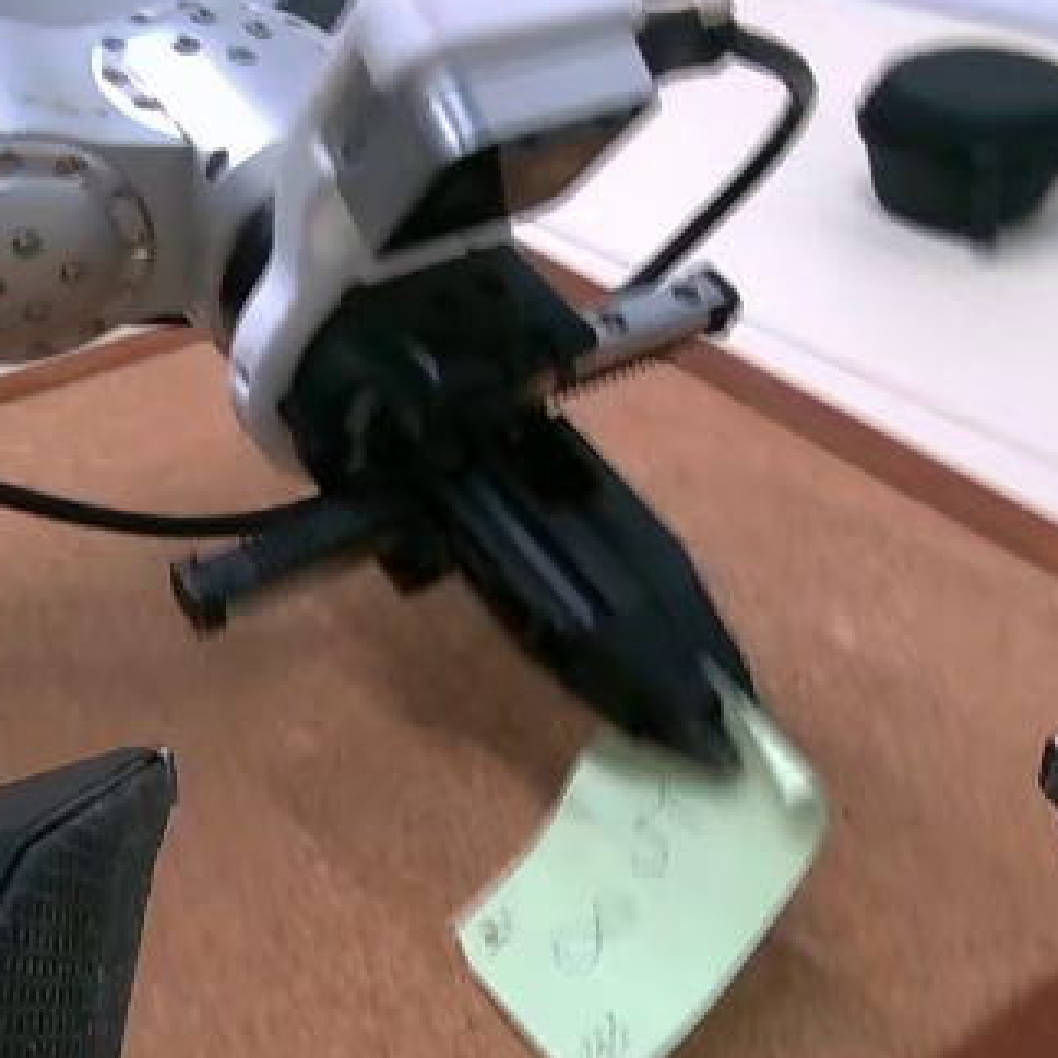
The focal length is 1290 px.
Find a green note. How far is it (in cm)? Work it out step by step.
Position in the image: (610, 938)
Edges: (528, 1039), (767, 722)
Size in pixels = √((767 - 528)² + (1039 - 722)²) = 397 px
True size ≈ 7.1 cm
Depth = focal length · true size / size in pixels = 1290 · 7.1 / 397 = 23.1 cm
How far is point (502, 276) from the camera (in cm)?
23.4
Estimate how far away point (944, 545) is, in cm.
34.2
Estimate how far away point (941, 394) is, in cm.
43.6
